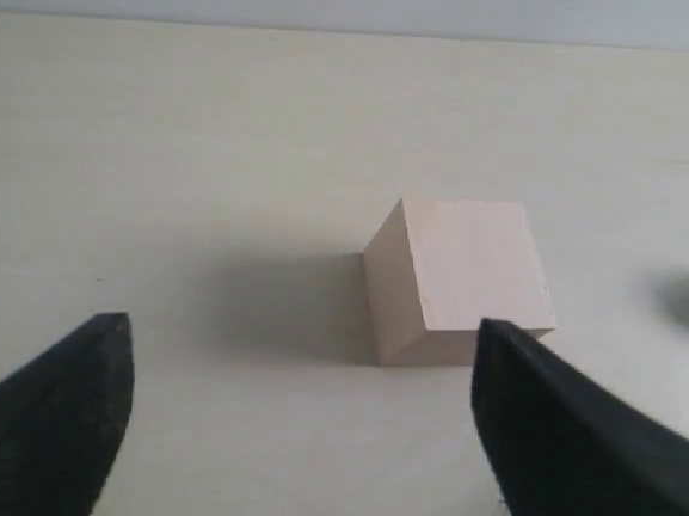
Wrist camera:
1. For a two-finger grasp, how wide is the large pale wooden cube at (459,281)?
roughly 108mm
